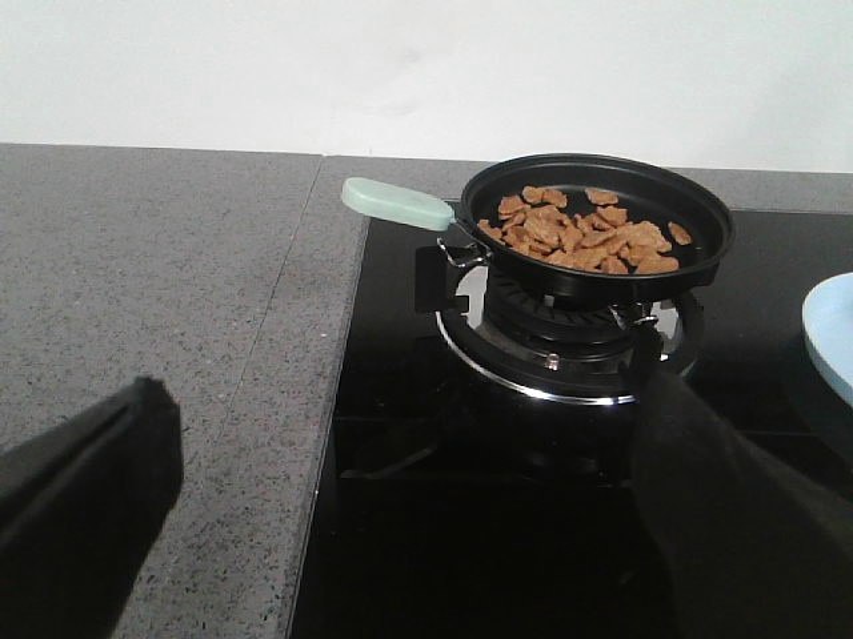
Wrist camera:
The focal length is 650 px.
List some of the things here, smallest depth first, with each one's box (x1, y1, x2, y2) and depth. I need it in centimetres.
1. black gas stove: [292, 210, 853, 639]; 34.0 cm
2. brown food piece: [569, 246, 608, 270]; 38.4 cm
3. brown food piece: [601, 256, 629, 274]; 38.4 cm
4. brown food piece: [634, 256, 680, 274]; 38.4 cm
5. brown food piece: [604, 234, 628, 256]; 39.2 cm
6. brown food piece: [617, 245, 660, 266]; 39.2 cm
7. brown food piece: [580, 229, 616, 248]; 39.7 cm
8. brown food piece: [560, 225, 584, 253]; 40.5 cm
9. brown food piece: [522, 212, 564, 249]; 40.6 cm
10. brown food piece: [616, 221, 672, 253]; 40.6 cm
11. brown food piece: [668, 221, 693, 246]; 41.7 cm
12. brown food piece: [596, 206, 628, 226]; 42.1 cm
13. brown food piece: [497, 196, 529, 220]; 44.2 cm
14. black frying pan: [343, 154, 734, 308]; 44.7 cm
15. brown food piece: [521, 186, 545, 205]; 45.9 cm
16. brown food piece: [585, 188, 618, 205]; 46.0 cm
17. brown food piece: [542, 188, 568, 208]; 46.0 cm

